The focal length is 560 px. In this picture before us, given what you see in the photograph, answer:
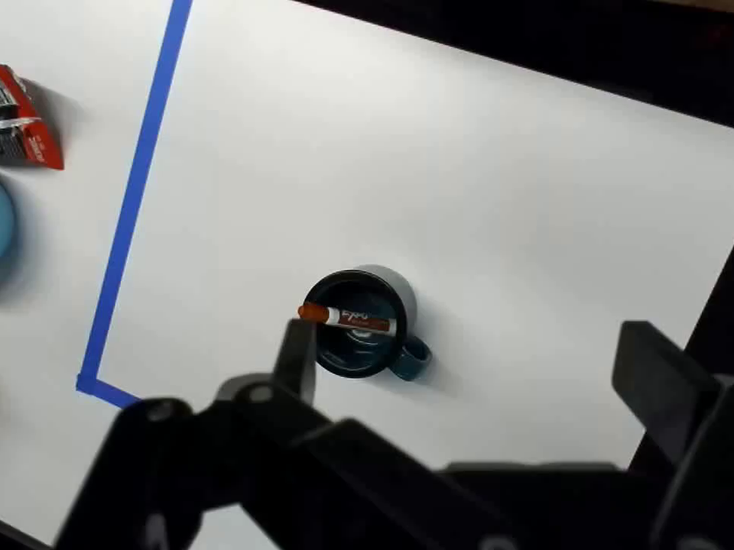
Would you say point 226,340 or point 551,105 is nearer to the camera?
point 551,105

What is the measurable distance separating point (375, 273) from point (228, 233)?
0.192m

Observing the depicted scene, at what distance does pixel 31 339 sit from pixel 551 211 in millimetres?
659

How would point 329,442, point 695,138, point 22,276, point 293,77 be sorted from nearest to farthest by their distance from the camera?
point 329,442 → point 695,138 → point 293,77 → point 22,276

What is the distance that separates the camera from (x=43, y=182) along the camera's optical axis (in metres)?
0.687

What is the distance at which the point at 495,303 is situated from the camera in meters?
0.580

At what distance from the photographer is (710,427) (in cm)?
9.9

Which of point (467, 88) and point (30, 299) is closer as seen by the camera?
point (467, 88)

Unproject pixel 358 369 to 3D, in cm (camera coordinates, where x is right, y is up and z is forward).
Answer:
(-0.8, -8.9, 52.5)

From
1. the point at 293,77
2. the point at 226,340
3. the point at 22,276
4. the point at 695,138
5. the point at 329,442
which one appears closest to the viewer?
the point at 329,442

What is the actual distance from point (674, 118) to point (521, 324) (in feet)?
0.779

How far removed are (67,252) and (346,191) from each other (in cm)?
36.9

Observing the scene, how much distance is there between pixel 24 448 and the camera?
0.753 metres

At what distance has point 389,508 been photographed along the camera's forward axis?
0.079m

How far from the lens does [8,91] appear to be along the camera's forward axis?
626mm

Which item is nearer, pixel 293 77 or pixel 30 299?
pixel 293 77

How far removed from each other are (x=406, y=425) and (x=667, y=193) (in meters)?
0.351

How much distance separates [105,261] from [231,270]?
168 millimetres

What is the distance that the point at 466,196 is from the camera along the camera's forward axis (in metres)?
0.572

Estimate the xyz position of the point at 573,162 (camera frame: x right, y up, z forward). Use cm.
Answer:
(19.8, 10.9, 54.5)

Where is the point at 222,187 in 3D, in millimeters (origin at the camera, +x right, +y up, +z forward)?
(-163, 99, 633)

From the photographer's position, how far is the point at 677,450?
131 mm

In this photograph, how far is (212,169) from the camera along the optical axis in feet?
2.077
